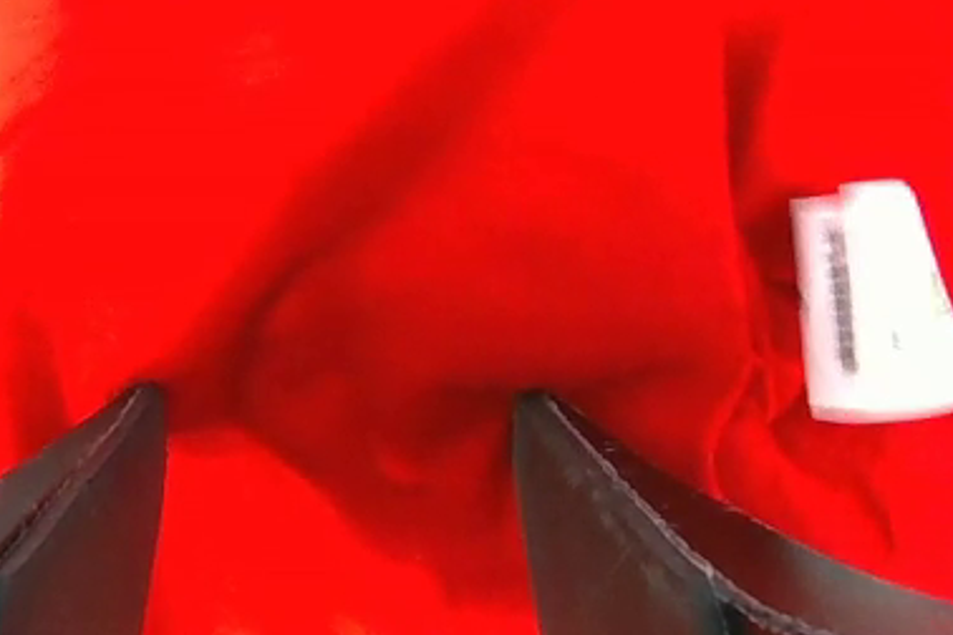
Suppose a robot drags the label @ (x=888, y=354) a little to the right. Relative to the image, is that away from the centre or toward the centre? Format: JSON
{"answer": "away from the centre"}

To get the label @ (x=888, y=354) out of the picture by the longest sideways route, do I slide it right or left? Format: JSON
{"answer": "left"}

